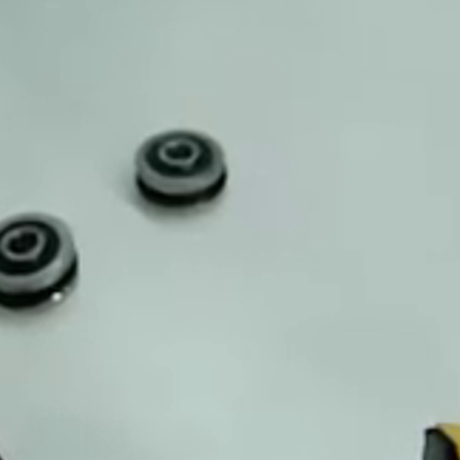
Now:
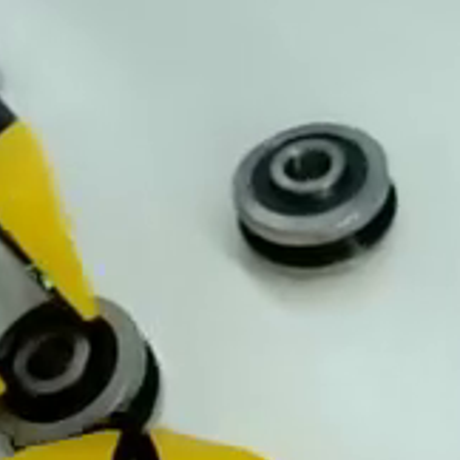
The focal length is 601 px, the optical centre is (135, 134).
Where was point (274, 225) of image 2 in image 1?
[157, 180]
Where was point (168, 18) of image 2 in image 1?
[71, 48]
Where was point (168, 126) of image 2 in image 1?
[78, 124]
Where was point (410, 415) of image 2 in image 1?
[234, 281]
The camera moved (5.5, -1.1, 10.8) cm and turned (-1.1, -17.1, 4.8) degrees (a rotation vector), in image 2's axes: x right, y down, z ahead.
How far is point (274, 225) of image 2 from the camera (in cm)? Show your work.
Same point in image 1: (157, 180)
Lens distortion: small
With the camera's turn undone = (157, 180) rotated by (1.1, 17.1, -4.8) degrees = (348, 161)
Parallax in x = 348 − 274 = 74 px
Pixels from centre = 348 − 135 = 213 px
Depth = (focal length × move right − pixels from centre × move ahead) / parallax = (601 × 5.5 − 213 × 10.8) / 74 = (3305.5 − 2300.4) / 74 = 1005.1 / 74 = 13.6 cm
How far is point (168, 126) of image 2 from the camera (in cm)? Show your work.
Same point in image 1: (78, 124)
Lens distortion: small
With the camera's turn undone = (78, 124) rotated by (1.1, 17.1, -4.8) degrees = (258, 109)
Parallax in x = 258 − 168 = 90 px
Pixels from centre = 258 − 135 = 123 px
Depth = (focal length × move right − pixels from centre × move ahead) / parallax = (601 × 5.5 − 123 × 10.8) / 90 = (3305.5 − 1328.4) / 90 = 1977.1 / 90 = 22.0 cm
